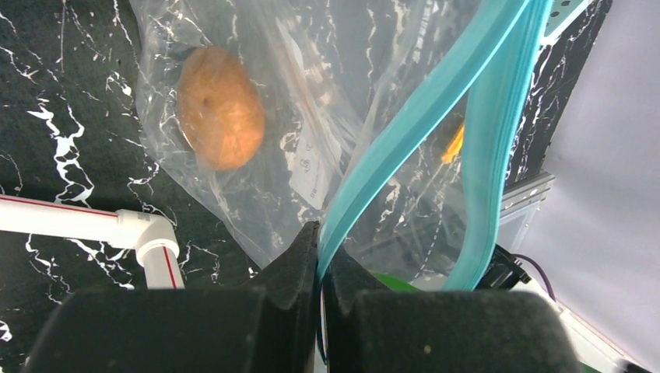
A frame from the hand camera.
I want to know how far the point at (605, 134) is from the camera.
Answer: Approx. 60.1 cm
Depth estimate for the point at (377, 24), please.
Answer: Approx. 32.7 cm
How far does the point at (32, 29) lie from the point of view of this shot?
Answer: Approx. 21.1 cm
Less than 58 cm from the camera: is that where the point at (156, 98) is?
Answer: Yes
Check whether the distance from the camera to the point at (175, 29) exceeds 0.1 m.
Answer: Yes
